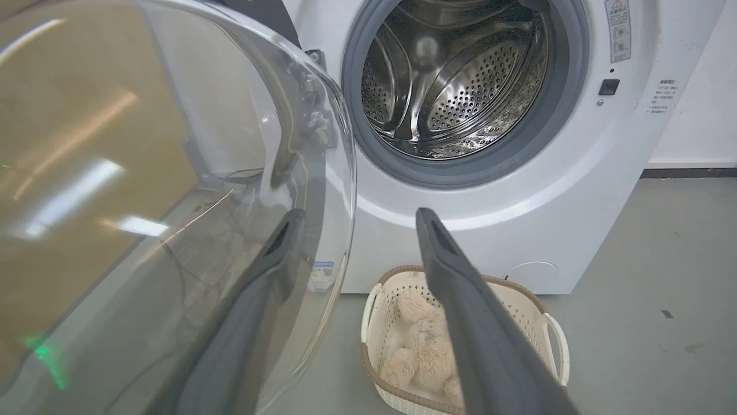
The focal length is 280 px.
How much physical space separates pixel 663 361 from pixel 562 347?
0.34m

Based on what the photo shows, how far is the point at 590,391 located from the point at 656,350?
0.618ft

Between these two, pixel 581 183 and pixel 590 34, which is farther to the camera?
pixel 581 183

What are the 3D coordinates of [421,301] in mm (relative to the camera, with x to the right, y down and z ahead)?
(110, 205, 563)

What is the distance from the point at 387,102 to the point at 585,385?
2.460ft

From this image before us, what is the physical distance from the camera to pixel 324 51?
0.38m

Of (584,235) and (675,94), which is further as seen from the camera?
(584,235)

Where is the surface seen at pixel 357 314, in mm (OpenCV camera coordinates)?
(-19, 267, 652)

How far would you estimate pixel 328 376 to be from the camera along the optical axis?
1.803 ft

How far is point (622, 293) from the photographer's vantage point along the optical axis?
638 millimetres

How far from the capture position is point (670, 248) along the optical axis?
72.9 cm

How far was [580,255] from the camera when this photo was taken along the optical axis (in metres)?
0.54

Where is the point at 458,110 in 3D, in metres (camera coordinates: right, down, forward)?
(0.246, -0.238, 0.754)

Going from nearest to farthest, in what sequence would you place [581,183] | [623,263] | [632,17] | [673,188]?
1. [632,17]
2. [581,183]
3. [623,263]
4. [673,188]

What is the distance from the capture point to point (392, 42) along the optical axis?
0.68m

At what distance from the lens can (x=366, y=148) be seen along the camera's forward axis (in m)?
0.46

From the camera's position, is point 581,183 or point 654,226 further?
point 654,226

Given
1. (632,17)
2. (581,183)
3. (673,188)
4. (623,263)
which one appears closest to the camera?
(632,17)

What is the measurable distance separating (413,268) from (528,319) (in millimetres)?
218

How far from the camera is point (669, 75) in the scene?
0.34 meters

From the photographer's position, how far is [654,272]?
67.5 cm

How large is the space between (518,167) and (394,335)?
1.292 ft

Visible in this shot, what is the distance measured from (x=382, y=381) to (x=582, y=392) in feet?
1.28
